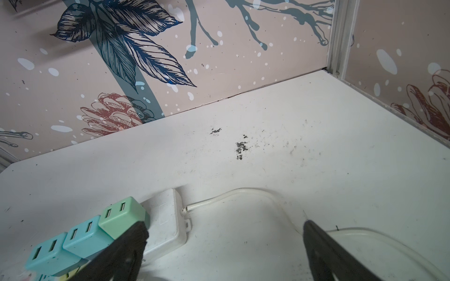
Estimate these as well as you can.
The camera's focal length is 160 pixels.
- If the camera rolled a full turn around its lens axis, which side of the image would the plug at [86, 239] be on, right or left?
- Left.
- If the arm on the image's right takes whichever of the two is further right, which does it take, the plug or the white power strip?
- The white power strip.
